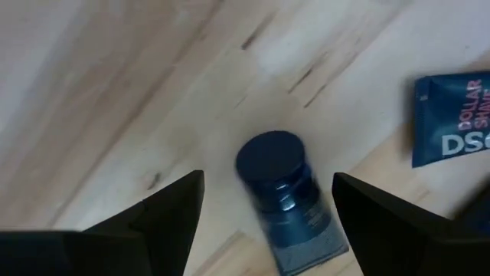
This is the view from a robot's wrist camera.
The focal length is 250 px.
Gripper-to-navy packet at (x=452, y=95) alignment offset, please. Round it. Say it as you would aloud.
eight centimetres to the right / four centimetres up
